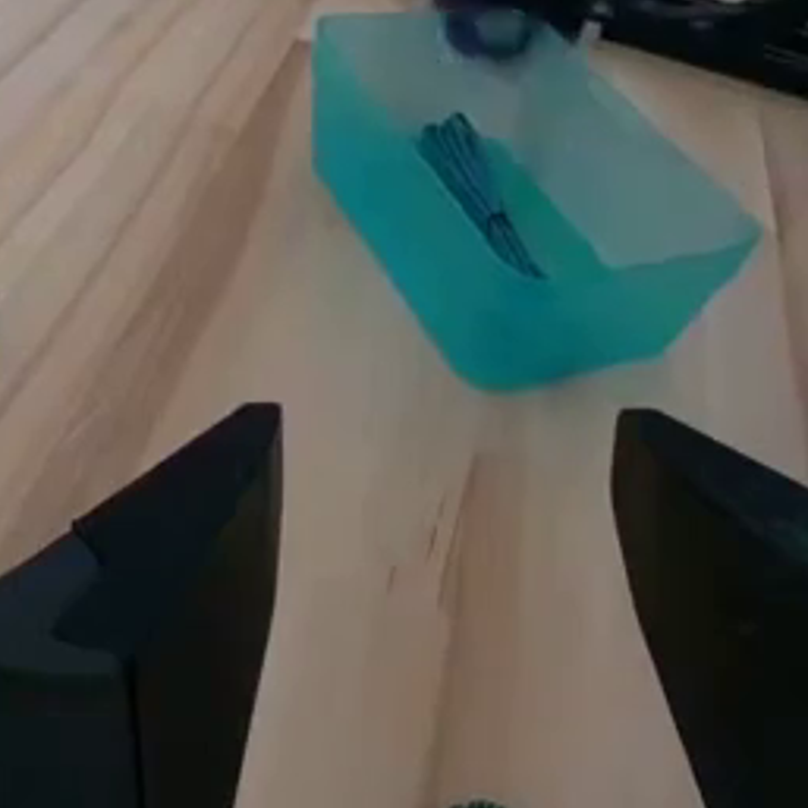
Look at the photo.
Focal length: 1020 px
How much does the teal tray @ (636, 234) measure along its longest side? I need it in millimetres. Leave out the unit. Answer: 205
